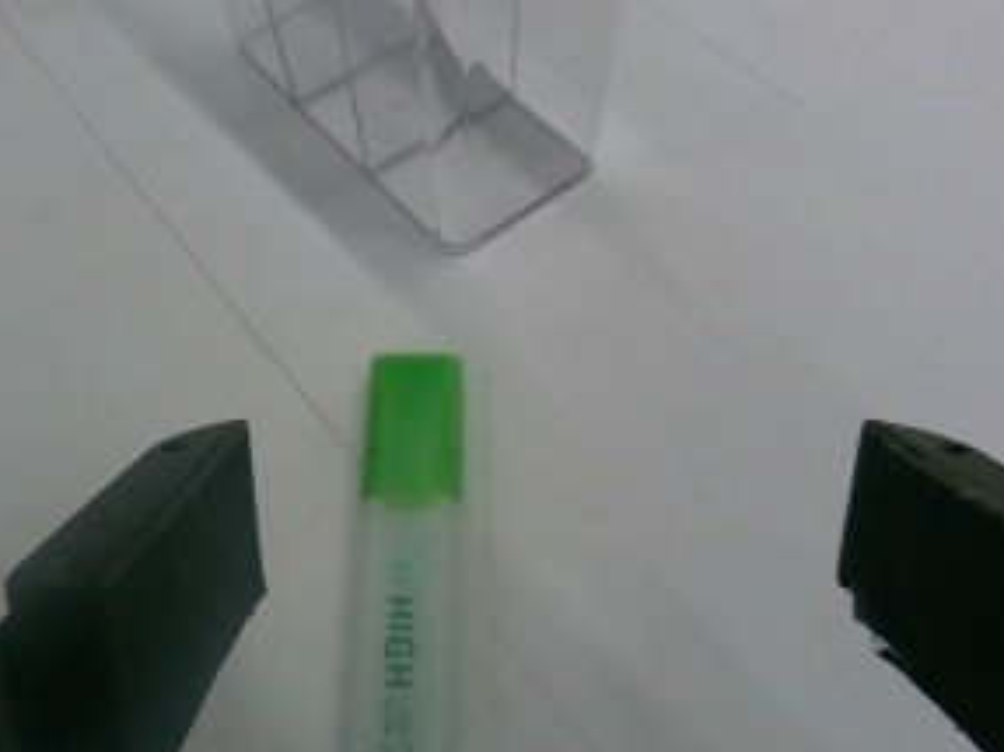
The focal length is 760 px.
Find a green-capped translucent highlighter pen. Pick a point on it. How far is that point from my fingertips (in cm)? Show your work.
Where the fingertips would meet: pixel (541, 463), depth ≈ 11.2 cm
Green-capped translucent highlighter pen: pixel (407, 578), depth ≈ 16.5 cm
Forward = object depth − fingertip depth = 16.5 − 11.2 = 5.3 cm
Right of the fingertips ≈ -2.5 cm
Down from the fingertips ≈ 2.8 cm
Total distance = √(forward² + right² + down²) = √(5.3² + (-2.5)² + 2.8²) = 6.5 cm
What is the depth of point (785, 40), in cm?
26.8
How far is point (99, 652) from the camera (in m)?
0.064
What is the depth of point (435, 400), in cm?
18.5
